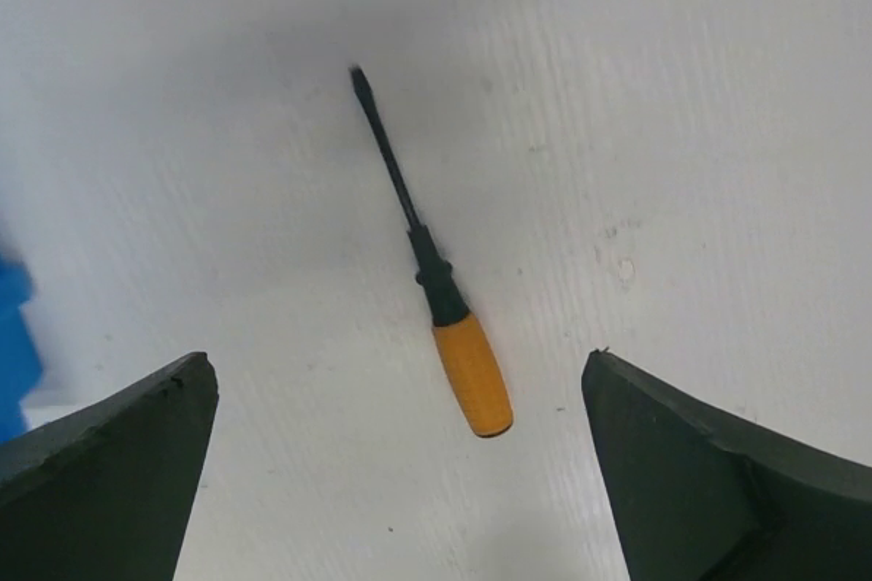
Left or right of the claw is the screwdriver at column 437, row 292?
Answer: Hmm, right.
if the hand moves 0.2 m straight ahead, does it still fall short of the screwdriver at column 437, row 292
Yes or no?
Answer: no
